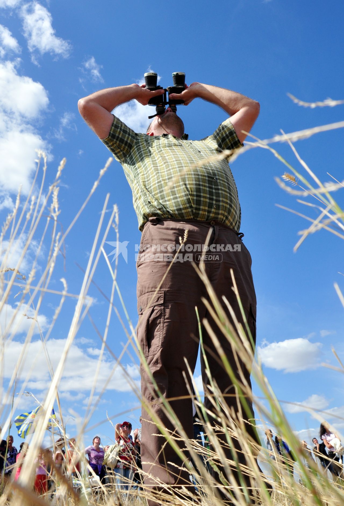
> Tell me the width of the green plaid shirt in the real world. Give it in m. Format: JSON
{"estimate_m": 0.55}
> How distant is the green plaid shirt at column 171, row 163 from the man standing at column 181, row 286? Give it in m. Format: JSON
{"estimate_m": 0.48}
